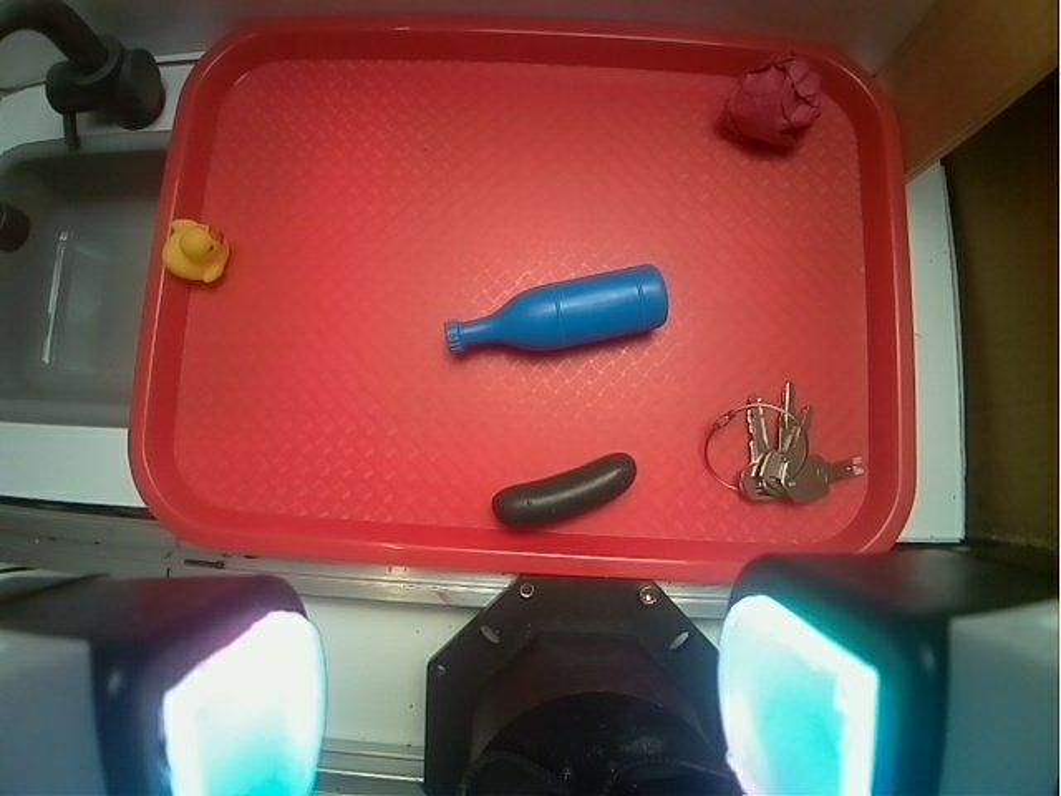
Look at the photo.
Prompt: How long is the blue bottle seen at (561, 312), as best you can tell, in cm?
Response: 11.6 cm

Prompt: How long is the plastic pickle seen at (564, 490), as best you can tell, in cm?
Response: 7.3 cm

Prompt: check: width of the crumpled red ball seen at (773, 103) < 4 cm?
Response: no

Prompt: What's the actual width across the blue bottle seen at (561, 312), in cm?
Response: 3.3 cm

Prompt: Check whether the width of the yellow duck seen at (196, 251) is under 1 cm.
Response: no

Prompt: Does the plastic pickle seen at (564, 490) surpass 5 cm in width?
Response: no

